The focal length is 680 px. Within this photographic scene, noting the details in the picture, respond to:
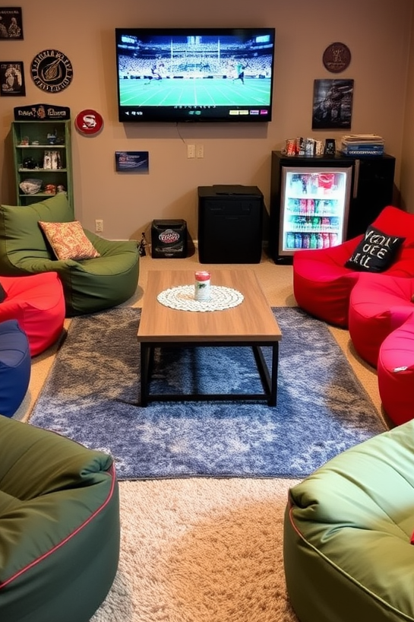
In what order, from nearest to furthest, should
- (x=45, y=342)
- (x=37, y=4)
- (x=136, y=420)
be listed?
(x=136, y=420) < (x=45, y=342) < (x=37, y=4)

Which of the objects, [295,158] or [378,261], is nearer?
[378,261]

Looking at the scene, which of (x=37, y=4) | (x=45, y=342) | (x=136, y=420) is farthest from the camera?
(x=37, y=4)

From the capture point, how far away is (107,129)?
6.18m

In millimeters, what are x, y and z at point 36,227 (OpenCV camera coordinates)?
(-1356, -664, 5301)

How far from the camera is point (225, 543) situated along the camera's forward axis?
8.94 feet

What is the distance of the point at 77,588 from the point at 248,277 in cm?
261

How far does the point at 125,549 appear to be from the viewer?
2682 mm

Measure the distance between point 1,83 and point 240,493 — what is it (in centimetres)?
460

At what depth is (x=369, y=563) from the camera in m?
2.10

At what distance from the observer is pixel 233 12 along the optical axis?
19.2ft

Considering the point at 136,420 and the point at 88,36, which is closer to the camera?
the point at 136,420

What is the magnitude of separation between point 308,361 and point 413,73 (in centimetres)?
319

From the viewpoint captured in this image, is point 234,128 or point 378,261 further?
point 234,128

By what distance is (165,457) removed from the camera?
3268mm

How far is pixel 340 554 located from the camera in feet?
7.07

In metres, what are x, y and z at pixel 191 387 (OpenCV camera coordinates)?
(-0.09, 0.43, 3.93)

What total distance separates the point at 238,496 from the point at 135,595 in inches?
26.5

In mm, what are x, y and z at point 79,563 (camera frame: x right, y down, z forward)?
(-405, 790, 2229)

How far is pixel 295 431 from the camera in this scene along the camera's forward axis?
11.5 feet

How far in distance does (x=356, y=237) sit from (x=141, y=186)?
207 centimetres

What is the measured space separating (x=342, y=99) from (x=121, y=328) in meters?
3.13

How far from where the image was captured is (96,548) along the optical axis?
2.31 m
